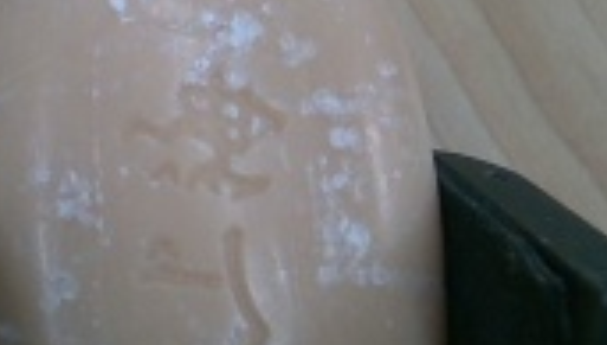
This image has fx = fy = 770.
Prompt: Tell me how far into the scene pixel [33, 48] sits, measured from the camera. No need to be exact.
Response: around 78 millimeters

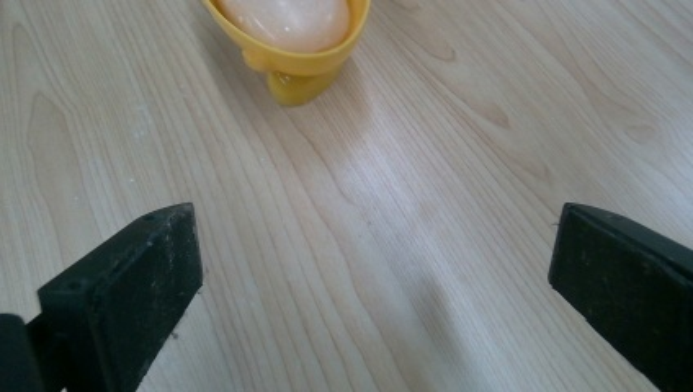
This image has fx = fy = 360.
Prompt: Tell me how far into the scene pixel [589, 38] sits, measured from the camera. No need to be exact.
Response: around 205 millimeters

